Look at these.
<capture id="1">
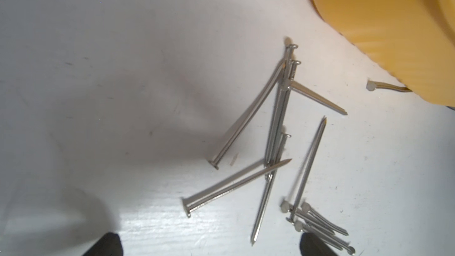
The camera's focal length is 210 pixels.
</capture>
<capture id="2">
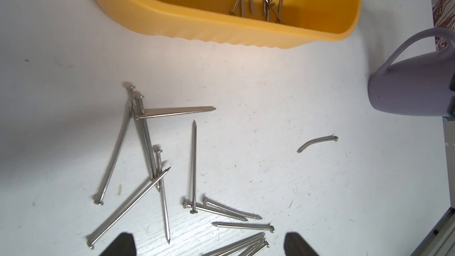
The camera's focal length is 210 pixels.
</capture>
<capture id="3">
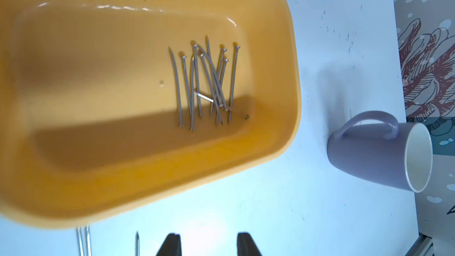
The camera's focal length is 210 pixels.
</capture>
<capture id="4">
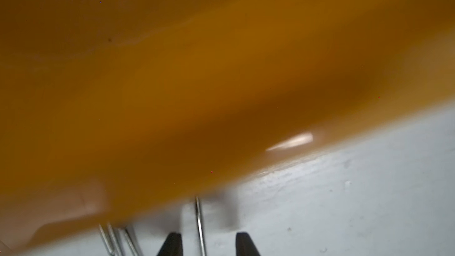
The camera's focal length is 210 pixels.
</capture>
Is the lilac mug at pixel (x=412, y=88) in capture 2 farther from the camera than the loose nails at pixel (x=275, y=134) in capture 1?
yes
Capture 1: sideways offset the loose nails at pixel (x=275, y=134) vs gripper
right 40 millimeters
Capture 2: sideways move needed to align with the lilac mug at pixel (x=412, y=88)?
right 262 millimeters
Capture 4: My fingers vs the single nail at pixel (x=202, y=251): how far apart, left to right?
left 5 millimeters
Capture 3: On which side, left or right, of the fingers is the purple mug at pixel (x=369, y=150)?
right
